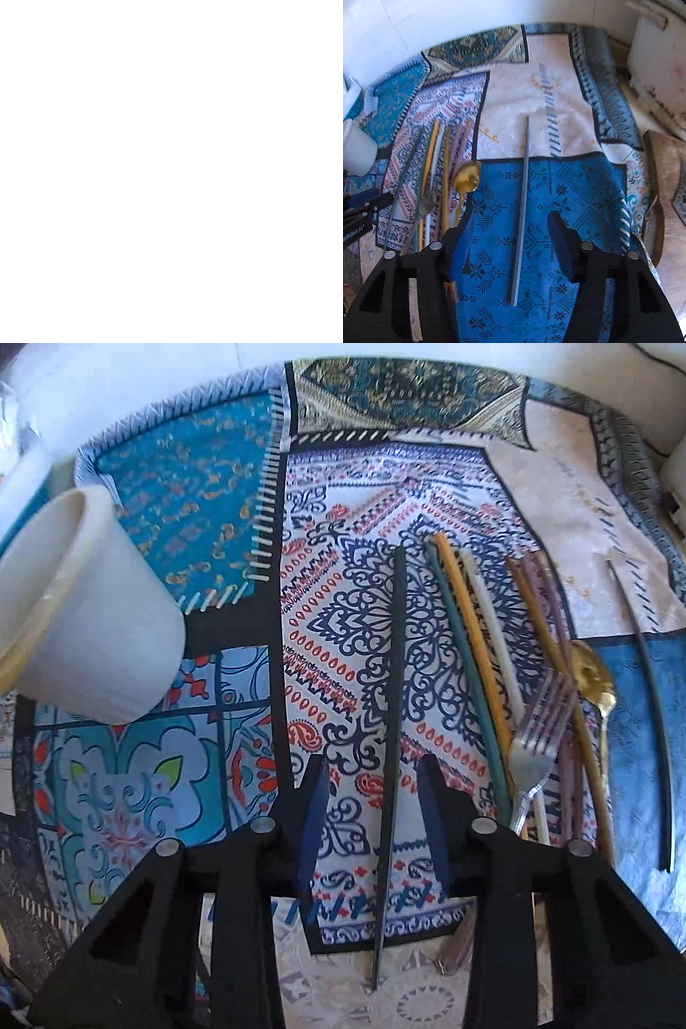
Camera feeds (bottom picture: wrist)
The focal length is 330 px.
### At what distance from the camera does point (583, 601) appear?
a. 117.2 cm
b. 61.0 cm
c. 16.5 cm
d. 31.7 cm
c

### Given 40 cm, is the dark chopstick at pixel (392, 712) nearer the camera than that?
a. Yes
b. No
a

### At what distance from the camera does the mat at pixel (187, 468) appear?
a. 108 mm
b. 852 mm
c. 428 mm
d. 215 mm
d

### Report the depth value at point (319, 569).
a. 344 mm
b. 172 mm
b

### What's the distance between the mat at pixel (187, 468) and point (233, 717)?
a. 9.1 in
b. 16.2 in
a

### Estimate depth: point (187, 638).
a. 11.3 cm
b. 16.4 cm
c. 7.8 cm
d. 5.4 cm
b

